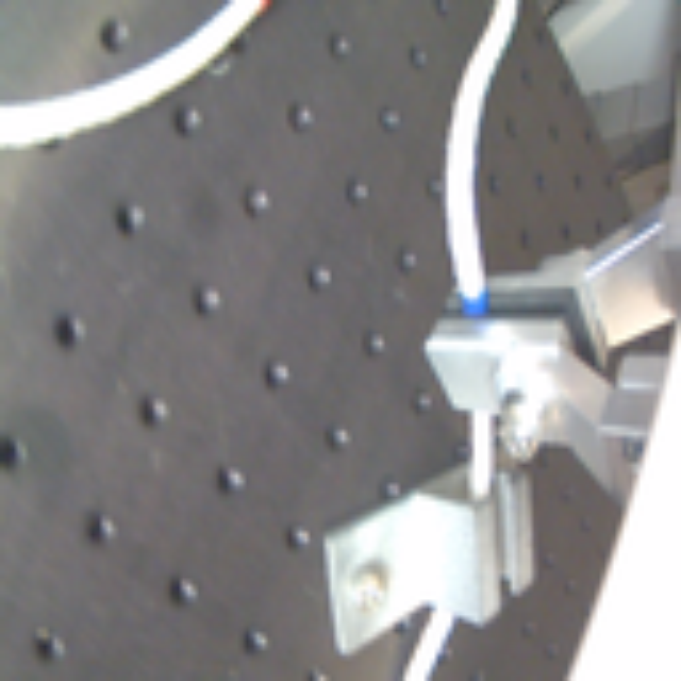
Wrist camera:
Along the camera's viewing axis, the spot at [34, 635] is 4 in out.
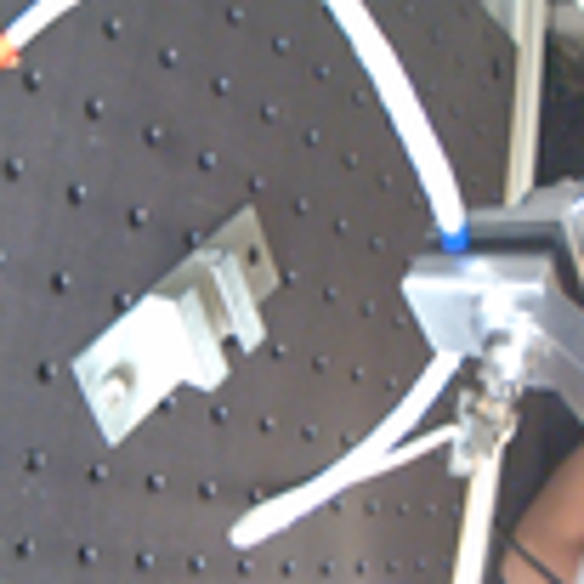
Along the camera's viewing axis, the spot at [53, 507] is 8 in out.
